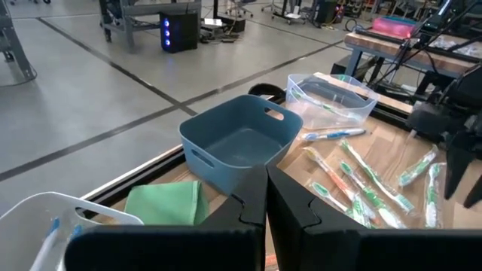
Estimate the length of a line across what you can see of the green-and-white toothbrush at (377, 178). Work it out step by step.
Real span ≈ 18.6 cm
Opposite edges: (340, 143), (412, 212)
Apparent span = √((412 - 340)² + (212 - 143)²) = 100 px
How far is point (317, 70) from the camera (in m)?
3.423
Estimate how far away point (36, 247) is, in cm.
25.6
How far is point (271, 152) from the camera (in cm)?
48.6
